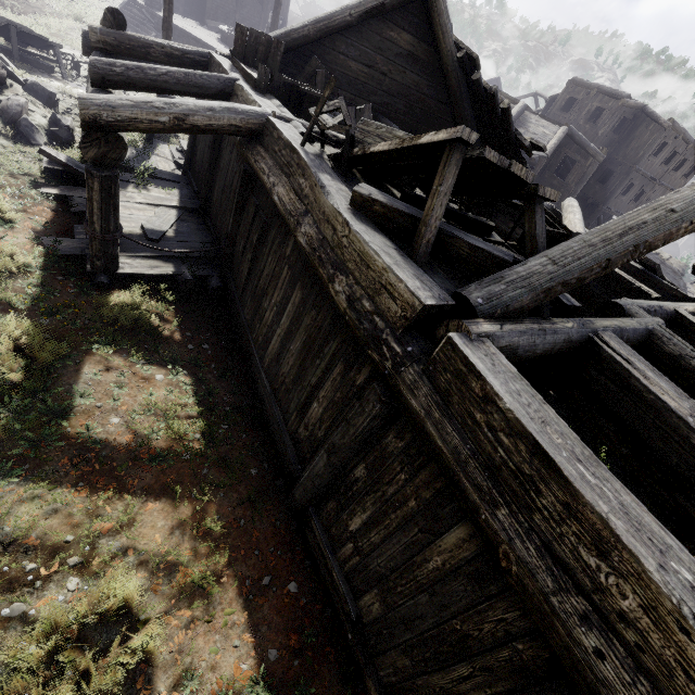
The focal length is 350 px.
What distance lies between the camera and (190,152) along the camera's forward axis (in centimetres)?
945

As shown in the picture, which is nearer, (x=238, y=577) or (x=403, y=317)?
(x=403, y=317)

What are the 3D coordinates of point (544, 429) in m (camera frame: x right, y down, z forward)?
(1.25, 0.52, 2.20)

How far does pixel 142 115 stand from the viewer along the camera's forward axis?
4684 millimetres

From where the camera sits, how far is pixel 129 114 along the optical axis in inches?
182

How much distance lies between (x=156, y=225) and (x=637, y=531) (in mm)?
8703

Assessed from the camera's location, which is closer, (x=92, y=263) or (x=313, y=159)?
(x=313, y=159)

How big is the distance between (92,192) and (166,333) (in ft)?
7.61

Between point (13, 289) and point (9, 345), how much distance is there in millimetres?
1344

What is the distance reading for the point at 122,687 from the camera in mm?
2893

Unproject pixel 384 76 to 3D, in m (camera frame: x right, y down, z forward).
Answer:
(1.08, -7.80, 10.00)

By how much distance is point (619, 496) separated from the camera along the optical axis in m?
1.98

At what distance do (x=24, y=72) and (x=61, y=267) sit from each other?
35.6 feet

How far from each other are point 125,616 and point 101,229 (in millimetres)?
5267

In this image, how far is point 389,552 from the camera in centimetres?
320

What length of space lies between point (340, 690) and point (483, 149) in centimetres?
548

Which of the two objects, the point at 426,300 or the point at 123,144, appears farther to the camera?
the point at 123,144

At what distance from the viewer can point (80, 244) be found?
6.38 m

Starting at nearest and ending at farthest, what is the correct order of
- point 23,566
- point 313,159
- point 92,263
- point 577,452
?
point 577,452, point 23,566, point 313,159, point 92,263

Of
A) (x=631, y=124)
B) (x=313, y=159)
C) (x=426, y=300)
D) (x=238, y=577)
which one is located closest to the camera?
(x=426, y=300)

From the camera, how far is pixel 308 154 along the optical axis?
15.4 feet

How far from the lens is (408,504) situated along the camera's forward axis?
3.02m

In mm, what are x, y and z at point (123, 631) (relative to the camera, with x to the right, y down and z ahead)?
(-2017, 2554, 3125)
